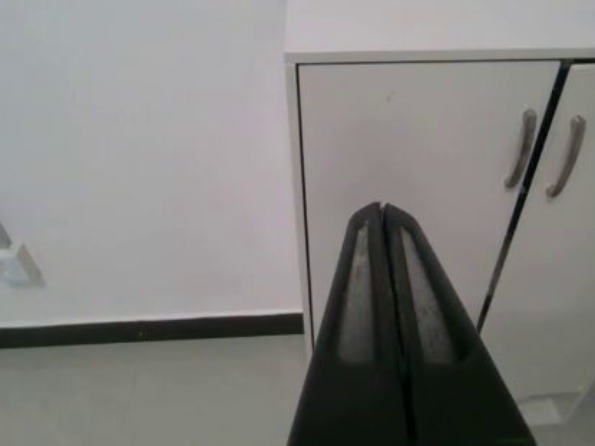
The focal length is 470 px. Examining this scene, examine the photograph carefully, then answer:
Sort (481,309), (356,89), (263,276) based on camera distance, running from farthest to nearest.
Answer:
(263,276) > (481,309) > (356,89)

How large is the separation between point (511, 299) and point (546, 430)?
464 mm

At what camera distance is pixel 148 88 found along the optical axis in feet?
2.386

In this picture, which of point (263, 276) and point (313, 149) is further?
point (263, 276)

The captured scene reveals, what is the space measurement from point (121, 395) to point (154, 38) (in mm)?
723

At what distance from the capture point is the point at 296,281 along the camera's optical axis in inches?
39.13

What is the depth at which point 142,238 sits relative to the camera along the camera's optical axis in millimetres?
917

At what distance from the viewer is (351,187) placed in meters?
0.493

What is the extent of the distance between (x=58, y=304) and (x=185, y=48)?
644 millimetres

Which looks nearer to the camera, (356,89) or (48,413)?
(356,89)

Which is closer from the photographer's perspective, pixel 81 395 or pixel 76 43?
pixel 76 43

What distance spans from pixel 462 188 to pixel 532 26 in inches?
6.73

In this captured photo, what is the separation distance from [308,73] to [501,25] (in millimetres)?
200

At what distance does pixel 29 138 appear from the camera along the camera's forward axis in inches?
30.77

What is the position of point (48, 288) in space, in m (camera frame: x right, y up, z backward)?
(-0.504, -0.135, -1.007)

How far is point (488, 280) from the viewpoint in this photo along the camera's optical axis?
0.608 m

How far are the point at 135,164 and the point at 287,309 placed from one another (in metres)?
0.448

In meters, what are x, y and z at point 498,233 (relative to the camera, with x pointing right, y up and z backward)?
(0.243, -0.012, -0.552)

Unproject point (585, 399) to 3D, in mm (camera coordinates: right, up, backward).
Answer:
(615, -377, -939)

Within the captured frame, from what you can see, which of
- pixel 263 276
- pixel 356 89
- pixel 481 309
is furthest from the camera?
pixel 263 276

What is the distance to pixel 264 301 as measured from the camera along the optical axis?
1039mm

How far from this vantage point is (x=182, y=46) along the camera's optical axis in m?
0.688

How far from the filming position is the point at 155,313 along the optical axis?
1.059 meters
